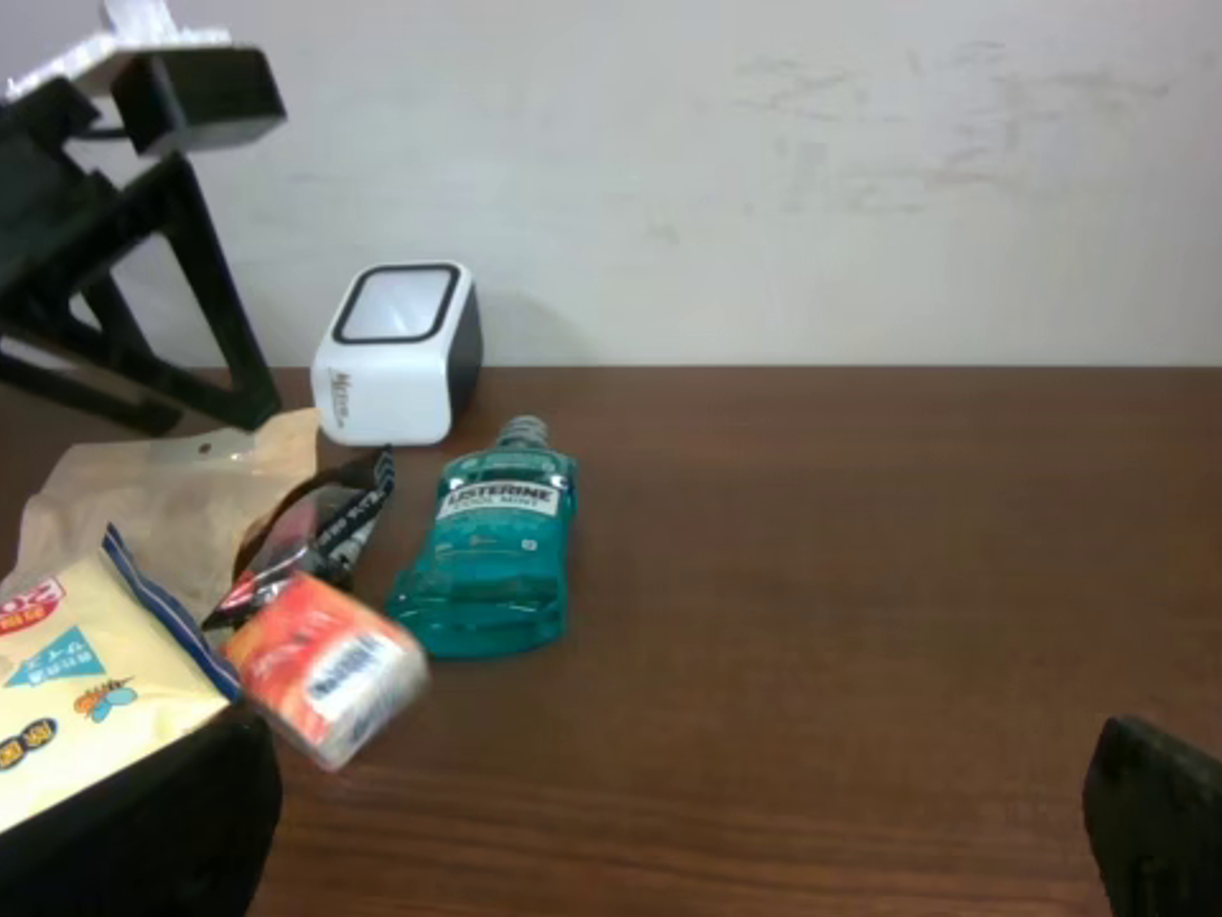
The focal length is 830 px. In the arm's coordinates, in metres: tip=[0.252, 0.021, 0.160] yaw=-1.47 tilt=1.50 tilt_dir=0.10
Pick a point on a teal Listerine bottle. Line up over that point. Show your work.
Teal Listerine bottle: pixel (479, 597)
Where the gripper would land: below the image
Error right in the image: about -0.091 m
Error up in the image: about 0.213 m
Image right, in the arm's axes = (cos(yaw), sin(yaw)) = (cos(-1.47), sin(-1.47)) = (0.101, -0.995)
Image up, in the arm's axes = (-sin(yaw), cos(yaw)) = (0.995, 0.101)
Move = error right * image right + error up * image up = -0.091 * (0.101, -0.995) + 0.213 * (0.995, 0.101) = (0.203, 0.112) m
Target = tip + move = (0.252, 0.021) + (0.203, 0.112) = (0.455, 0.133) m
Length of the move = sqrt(0.203^2 + 0.112^2) = 0.232 m
Lined up to begin with (within 0.02 m)? 0.232 >= 0.02, so no
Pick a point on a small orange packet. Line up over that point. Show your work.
Small orange packet: pixel (327, 661)
Where the gripper would land: below the image
Error right in the image: about -0.143 m
Error up in the image: about 0.176 m
Image right, in the arm's axes = (cos(yaw), sin(yaw)) = (cos(-1.47), sin(-1.47)) = (0.101, -0.995)
Image up, in the arm's axes = (-sin(yaw), cos(yaw)) = (0.995, 0.101)
Move = error right * image right + error up * image up = -0.143 * (0.101, -0.995) + 0.176 * (0.995, 0.101) = (0.161, 0.160) m
Target = tip + move = (0.252, 0.021) + (0.161, 0.160) = (0.413, 0.181) m
Length of the move = sqrt(0.161^2 + 0.160^2) = 0.227 m
Lined up to begin with (within 0.02 m)? 0.227 >= 0.02, so no
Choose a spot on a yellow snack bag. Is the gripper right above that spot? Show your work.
Yellow snack bag: pixel (77, 676)
Where the gripper would land: below the image
Error right in the image: about -0.217 m
Error up in the image: about 0.149 m
Image right, in the arm's axes = (cos(yaw), sin(yaw)) = (cos(-1.47), sin(-1.47)) = (0.101, -0.995)
Image up, in the arm's axes = (-sin(yaw), cos(yaw)) = (0.995, 0.101)
Move = error right * image right + error up * image up = -0.217 * (0.101, -0.995) + 0.149 * (0.995, 0.101) = (0.126, 0.231) m
Target = tip + move = (0.252, 0.021) + (0.126, 0.231) = (0.378, 0.252) m
Length of the move = sqrt(0.126^2 + 0.231^2) = 0.263 m
Lined up (within 0.02 m)? 0.263 >= 0.02, so no
